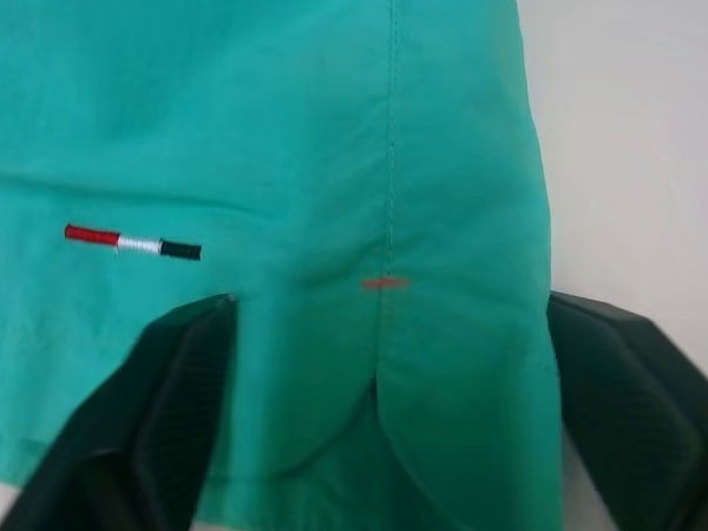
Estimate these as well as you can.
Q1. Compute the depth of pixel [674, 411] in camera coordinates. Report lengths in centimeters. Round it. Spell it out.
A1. six centimetres

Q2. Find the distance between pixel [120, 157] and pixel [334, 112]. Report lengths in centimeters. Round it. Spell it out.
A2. five centimetres

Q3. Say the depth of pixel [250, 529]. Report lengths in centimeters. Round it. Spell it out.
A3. nine centimetres

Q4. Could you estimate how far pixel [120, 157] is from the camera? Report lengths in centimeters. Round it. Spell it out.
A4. eleven centimetres

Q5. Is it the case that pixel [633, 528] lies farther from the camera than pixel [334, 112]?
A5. no

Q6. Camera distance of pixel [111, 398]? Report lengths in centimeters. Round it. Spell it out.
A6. six centimetres

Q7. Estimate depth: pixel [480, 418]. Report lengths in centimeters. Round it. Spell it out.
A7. eight centimetres

